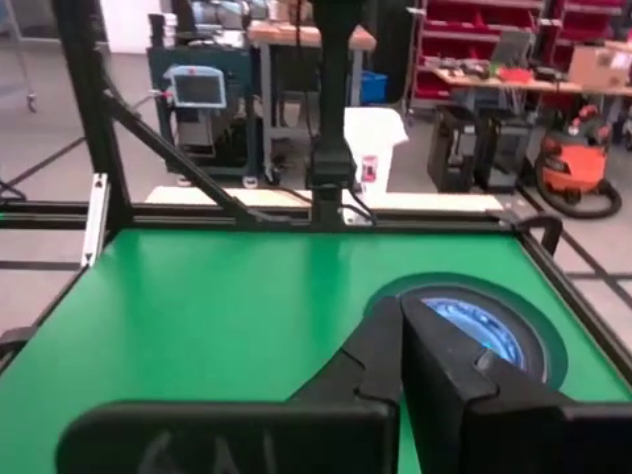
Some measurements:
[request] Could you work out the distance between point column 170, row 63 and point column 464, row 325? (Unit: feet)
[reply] About 8.3 ft.
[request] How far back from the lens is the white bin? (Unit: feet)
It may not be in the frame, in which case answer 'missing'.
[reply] I'd say 7.7 ft.
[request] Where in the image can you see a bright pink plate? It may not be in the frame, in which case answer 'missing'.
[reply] missing
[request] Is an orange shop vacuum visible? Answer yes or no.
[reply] Yes
